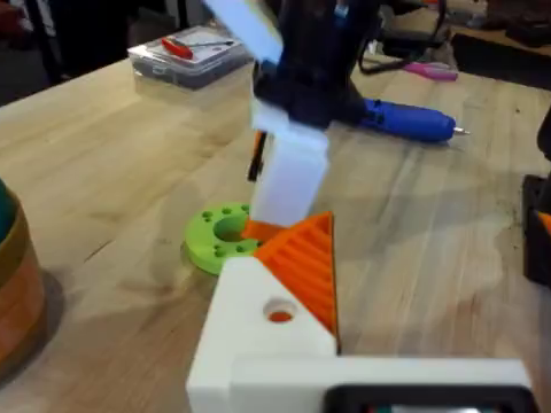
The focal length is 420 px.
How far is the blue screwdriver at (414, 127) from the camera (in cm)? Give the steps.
True size: about 4.5 cm
Opposite edges: (412, 139), (418, 107)
Apparent size = sqrt((418 - 412)^2 + (139 - 107)^2) = 33 px
Distance from the camera = focal length * true size / apparent size = 420 * 4.5 / 33 = 57.3 cm
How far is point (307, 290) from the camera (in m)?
0.121
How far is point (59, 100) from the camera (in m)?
0.601
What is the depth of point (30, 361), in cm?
29.1
